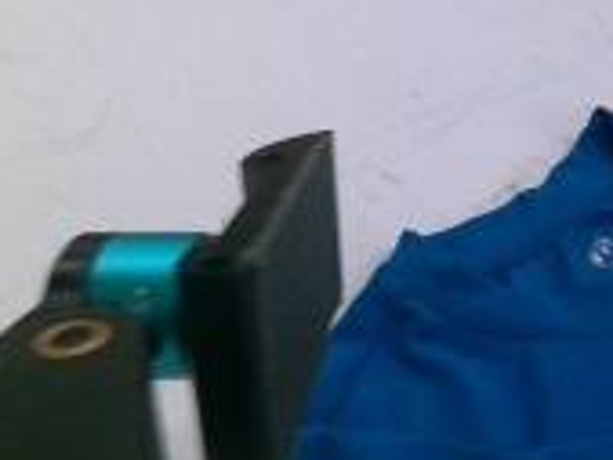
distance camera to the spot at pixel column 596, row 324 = 9.1in.
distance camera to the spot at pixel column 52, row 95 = 11.3in.
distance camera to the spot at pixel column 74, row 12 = 12.8in.
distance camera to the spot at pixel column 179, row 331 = 3.2in.
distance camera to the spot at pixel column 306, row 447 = 6.7in.
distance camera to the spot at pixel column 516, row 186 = 11.2in.
